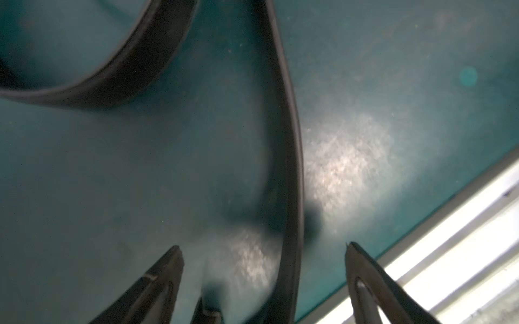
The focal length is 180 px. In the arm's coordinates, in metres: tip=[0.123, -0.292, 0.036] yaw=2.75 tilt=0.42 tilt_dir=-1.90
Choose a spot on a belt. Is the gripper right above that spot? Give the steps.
Belt: pixel (292, 168)
Where the gripper would land: (258, 235)
Offset right in the picture ≈ 0.021 m
Offset up in the picture ≈ 0.044 m
Picture right, in the arm's axes = (cos(yaw), sin(yaw)) = (cos(2.75), sin(2.75)) = (-0.924, 0.382)
Picture up, in the arm's axes = (-sin(yaw), cos(yaw)) = (-0.382, -0.924)
Move = offset right × picture right + offset up × picture up = 0.021 × (-0.924, 0.382) + 0.044 × (-0.382, -0.924) = (-0.036, -0.033) m
Target = tip + move = (0.123, -0.292) + (-0.036, -0.033) = (0.087, -0.325) m
Length of the move = √((-0.036)² + (-0.033)²) = 0.049 m
Lined up (within 0.02 m)? 0.049 ≥ 0.02, so no
